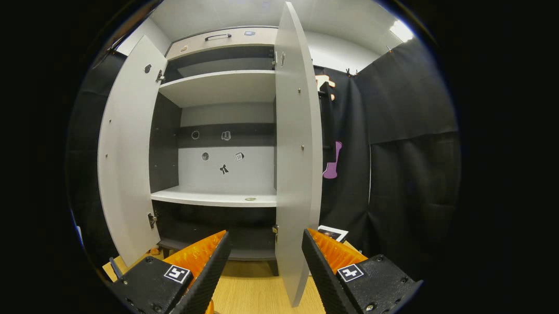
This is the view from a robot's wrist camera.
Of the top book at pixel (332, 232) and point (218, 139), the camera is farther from point (218, 139).
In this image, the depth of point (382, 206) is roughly 0.859 m.
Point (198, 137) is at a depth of 0.683 m.
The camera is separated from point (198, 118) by 0.681 m.
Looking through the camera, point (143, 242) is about 0.278 m away.
